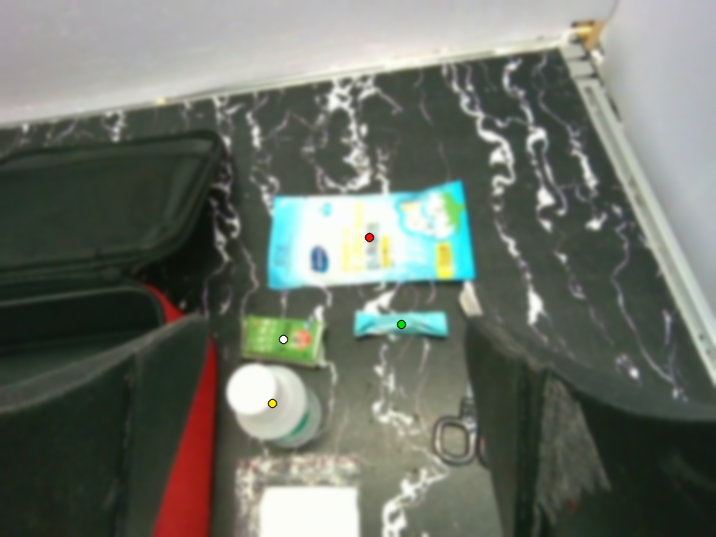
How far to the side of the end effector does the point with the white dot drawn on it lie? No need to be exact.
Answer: left by 2 inches
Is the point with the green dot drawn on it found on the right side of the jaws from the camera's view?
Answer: yes
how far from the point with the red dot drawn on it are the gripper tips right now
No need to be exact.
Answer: 9 inches
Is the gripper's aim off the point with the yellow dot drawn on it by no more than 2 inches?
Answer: no
